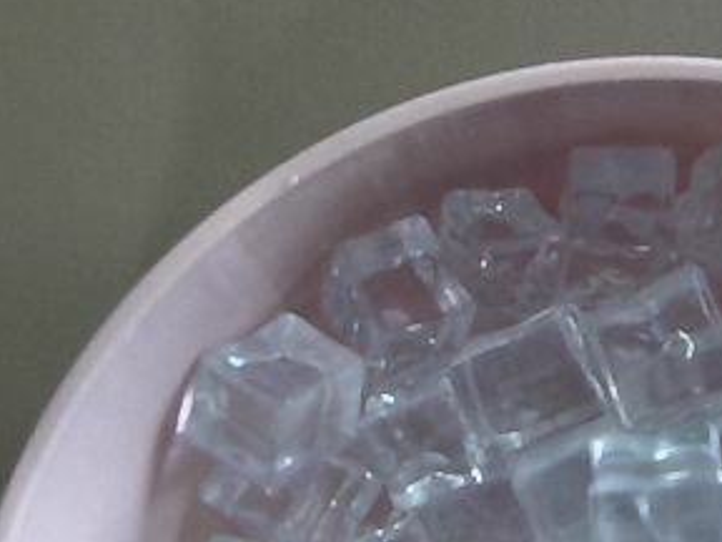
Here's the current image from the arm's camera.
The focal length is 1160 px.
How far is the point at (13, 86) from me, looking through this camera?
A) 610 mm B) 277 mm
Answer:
B
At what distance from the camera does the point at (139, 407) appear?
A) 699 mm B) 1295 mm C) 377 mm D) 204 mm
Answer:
D
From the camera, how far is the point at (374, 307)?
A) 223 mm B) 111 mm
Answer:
A
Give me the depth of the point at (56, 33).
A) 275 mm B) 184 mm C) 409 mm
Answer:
A
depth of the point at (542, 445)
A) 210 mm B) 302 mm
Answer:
A
